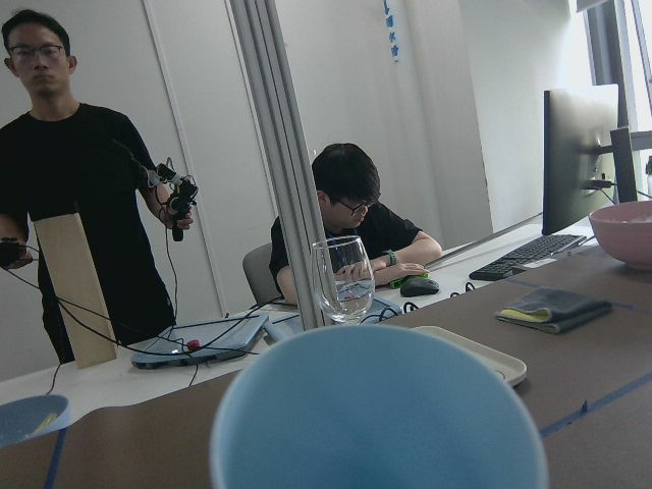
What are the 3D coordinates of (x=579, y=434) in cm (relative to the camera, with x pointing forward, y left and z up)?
(44.7, -23.9, -17.7)

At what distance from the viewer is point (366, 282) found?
571 mm

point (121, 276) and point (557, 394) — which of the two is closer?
point (557, 394)

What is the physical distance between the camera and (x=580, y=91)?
1111 mm

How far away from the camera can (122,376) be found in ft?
3.578

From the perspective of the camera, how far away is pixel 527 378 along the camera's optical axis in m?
0.563

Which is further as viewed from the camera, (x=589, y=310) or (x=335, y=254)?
(x=589, y=310)

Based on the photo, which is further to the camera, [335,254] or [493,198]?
[493,198]

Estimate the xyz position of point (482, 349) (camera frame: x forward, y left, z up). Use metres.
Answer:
(0.636, -0.209, -0.138)

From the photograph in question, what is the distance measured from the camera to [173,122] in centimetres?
244.6

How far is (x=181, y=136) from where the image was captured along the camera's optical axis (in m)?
2.460

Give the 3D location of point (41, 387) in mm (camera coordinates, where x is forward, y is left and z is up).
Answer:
(1120, 677, -333)

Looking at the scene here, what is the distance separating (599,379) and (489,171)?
209.7cm

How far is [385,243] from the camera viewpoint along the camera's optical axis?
1.555 metres

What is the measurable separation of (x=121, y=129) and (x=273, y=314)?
87.1 cm

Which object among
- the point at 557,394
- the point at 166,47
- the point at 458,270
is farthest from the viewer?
the point at 166,47

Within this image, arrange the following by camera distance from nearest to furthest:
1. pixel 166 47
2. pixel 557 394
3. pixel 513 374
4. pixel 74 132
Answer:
1. pixel 557 394
2. pixel 513 374
3. pixel 74 132
4. pixel 166 47

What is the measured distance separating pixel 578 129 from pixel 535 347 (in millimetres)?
706

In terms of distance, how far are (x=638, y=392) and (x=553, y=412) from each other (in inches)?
3.63

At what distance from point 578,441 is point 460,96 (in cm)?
228.7

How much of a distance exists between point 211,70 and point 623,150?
6.607 ft

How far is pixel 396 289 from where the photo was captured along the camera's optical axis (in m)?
1.363

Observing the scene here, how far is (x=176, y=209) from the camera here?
4.411 ft
